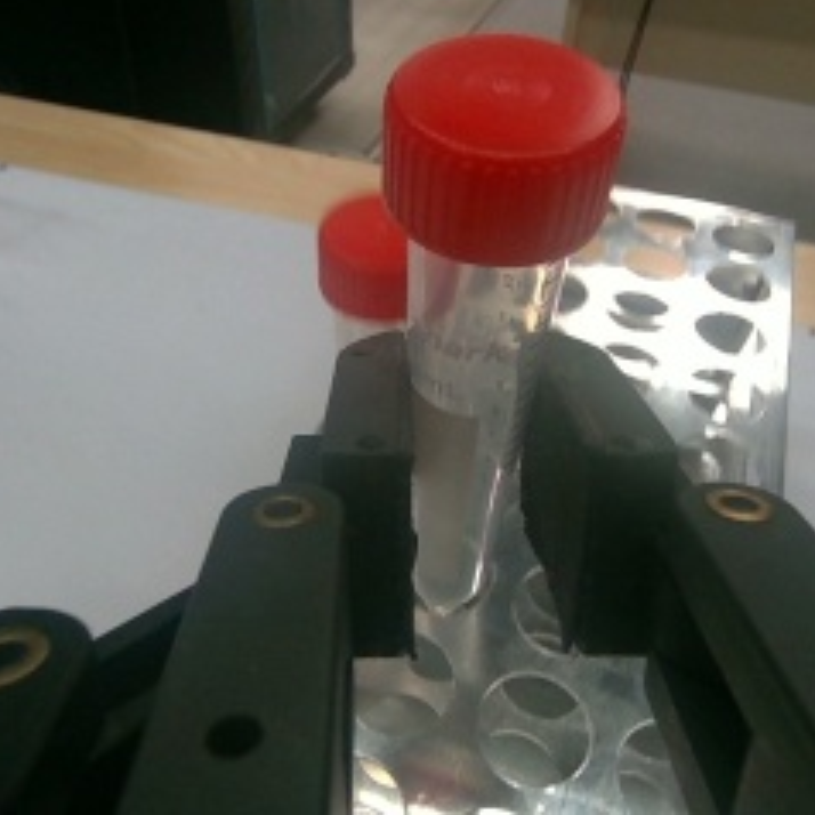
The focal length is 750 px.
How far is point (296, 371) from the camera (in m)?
0.286
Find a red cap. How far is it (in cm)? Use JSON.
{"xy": [361, 237], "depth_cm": 11.5}
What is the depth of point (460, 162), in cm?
5.9
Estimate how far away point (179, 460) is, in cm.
25.5
